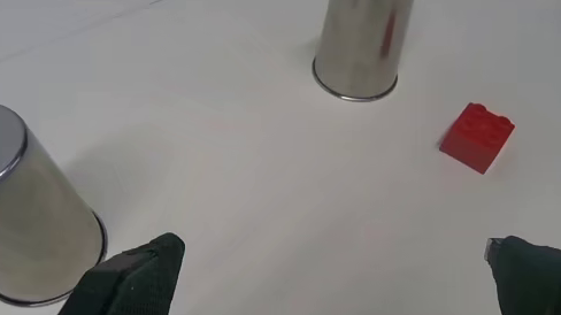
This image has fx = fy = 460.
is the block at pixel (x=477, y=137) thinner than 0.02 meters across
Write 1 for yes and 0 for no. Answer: 0
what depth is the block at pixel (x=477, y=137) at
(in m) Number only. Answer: 0.265
